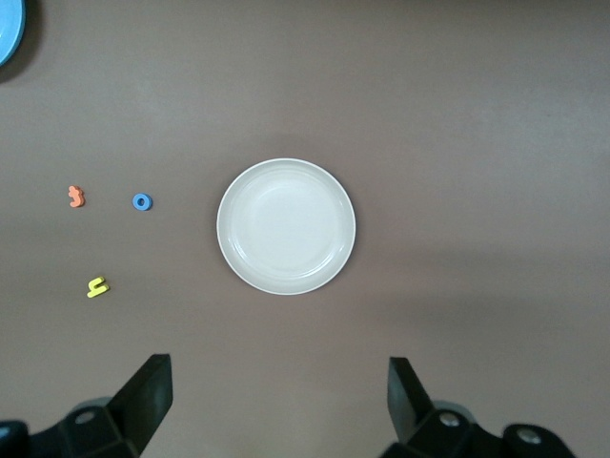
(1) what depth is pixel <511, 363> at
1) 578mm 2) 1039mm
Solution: 1) 578mm
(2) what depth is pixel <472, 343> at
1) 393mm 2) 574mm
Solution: 2) 574mm
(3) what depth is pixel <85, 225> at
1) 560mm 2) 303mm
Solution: 1) 560mm
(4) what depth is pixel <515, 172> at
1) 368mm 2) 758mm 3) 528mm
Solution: 3) 528mm
